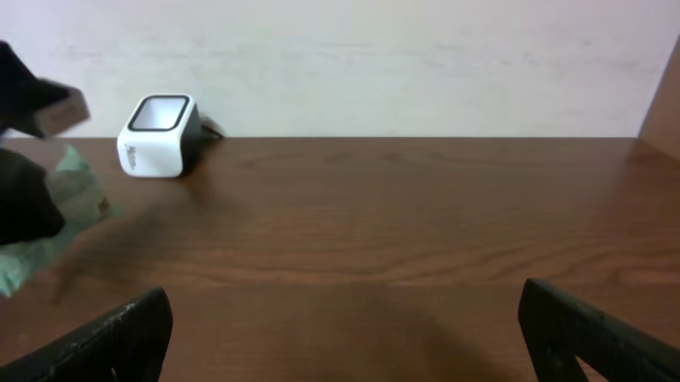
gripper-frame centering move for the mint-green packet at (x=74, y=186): 22.9 centimetres to the left, then 5.0 centimetres down
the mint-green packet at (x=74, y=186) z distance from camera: 29.7 centimetres
